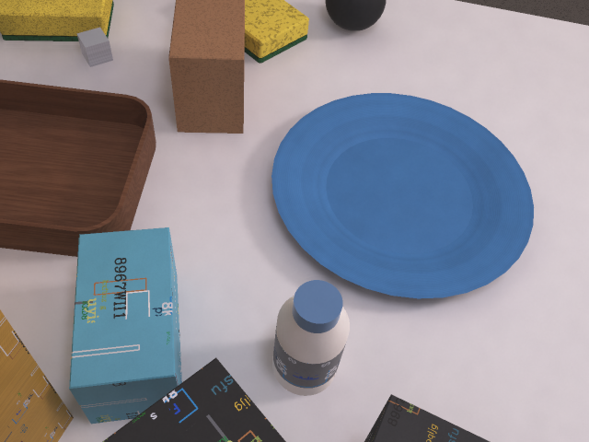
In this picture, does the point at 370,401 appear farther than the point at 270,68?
No

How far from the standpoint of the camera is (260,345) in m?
0.449

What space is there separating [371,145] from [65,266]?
0.292m

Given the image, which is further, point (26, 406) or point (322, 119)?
point (322, 119)

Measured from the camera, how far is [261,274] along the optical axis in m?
0.485

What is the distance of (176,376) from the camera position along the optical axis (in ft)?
1.216

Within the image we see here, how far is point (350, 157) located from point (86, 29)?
12.11 inches

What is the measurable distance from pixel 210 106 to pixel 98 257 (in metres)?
0.196

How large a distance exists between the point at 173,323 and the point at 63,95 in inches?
10.80

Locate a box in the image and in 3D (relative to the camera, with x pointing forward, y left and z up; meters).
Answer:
(208,65), at (0.507, 0.072, 0.131)

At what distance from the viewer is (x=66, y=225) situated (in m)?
0.495

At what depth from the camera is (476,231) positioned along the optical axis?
0.518 m

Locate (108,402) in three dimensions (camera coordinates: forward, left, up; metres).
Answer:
(0.380, 0.118, -0.115)

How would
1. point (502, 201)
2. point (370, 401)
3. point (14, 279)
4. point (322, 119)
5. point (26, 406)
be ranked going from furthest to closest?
point (322, 119), point (502, 201), point (14, 279), point (370, 401), point (26, 406)

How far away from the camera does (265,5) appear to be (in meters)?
0.651

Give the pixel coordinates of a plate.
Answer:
(402, 195)

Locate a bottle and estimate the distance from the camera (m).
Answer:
[310, 338], 0.369 m

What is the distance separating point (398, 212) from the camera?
20.77 inches

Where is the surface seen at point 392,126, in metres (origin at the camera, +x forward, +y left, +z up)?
(0.584, -0.095, 0.092)

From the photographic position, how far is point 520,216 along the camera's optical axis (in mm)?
520
